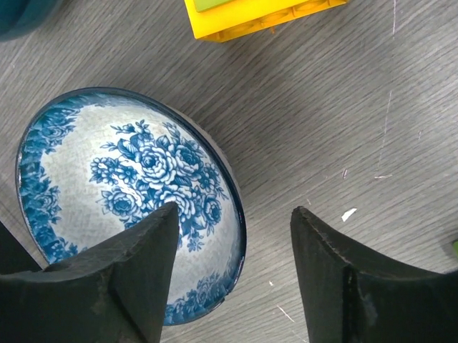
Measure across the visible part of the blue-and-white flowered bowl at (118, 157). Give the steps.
Actual size ≈ 11.4 cm
Edge pixels: (23, 138), (243, 257)
Size in pixels = sqrt((243 - 23)^2 + (257 - 138)^2) = 250 px
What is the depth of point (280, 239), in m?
0.19
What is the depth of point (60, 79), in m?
0.19
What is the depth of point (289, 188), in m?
0.17
